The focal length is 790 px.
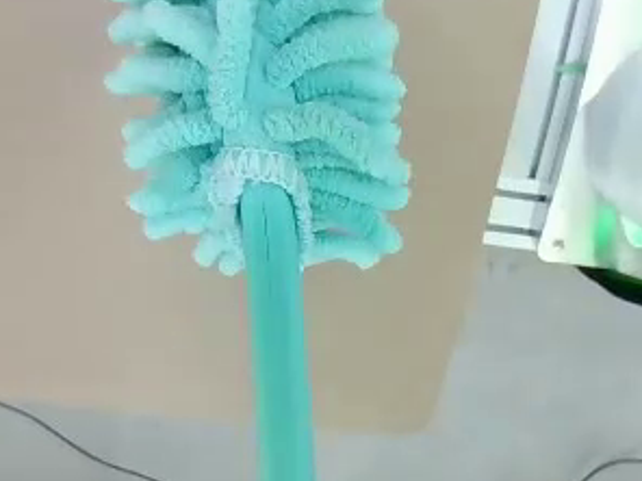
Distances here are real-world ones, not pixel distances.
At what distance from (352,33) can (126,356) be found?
370 millimetres

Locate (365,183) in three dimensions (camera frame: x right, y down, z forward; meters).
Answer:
(0.009, -0.012, 0.160)

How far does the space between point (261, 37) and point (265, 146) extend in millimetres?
23

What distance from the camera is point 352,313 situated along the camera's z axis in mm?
477

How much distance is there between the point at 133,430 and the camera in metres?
1.606

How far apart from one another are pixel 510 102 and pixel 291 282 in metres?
0.313

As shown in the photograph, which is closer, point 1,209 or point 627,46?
point 1,209

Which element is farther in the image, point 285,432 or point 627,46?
point 627,46

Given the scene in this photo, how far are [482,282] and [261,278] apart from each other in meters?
1.359

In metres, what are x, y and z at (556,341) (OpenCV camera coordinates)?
(0.475, 0.194, 1.530)

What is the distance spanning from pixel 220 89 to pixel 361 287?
1.094 ft

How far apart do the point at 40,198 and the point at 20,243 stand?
33 millimetres

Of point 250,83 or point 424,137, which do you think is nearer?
point 250,83

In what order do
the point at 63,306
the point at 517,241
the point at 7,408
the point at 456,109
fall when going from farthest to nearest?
the point at 7,408 > the point at 517,241 > the point at 63,306 > the point at 456,109

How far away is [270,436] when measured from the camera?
0.130 m

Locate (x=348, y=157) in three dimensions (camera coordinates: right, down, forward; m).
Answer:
(0.005, -0.016, 0.153)

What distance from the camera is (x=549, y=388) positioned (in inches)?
62.26

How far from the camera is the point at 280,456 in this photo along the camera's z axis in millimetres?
128

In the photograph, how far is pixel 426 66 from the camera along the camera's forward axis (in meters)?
0.412

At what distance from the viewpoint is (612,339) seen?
1.540m

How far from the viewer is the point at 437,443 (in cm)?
163.2

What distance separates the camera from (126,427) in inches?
63.04

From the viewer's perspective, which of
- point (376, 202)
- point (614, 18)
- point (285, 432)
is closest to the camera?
point (285, 432)
